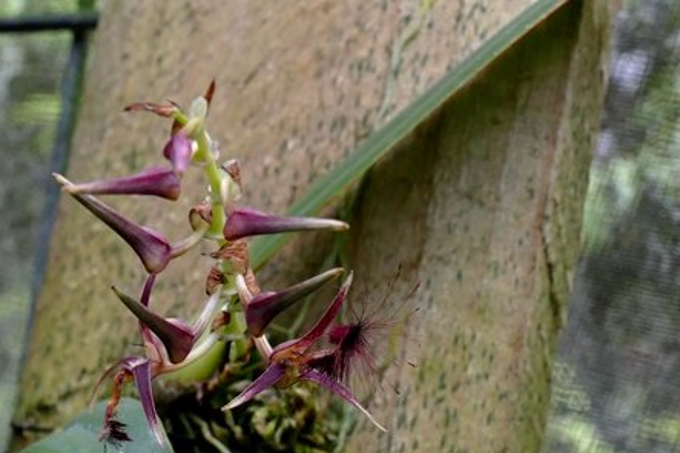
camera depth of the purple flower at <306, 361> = 27.0 centimetres.
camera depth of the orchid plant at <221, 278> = 27.4 centimetres.
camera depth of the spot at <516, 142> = 34.4 centimetres.
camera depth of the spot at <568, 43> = 34.7 centimetres.
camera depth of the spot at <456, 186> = 34.3 centimetres.
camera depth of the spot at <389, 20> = 35.0 centimetres.
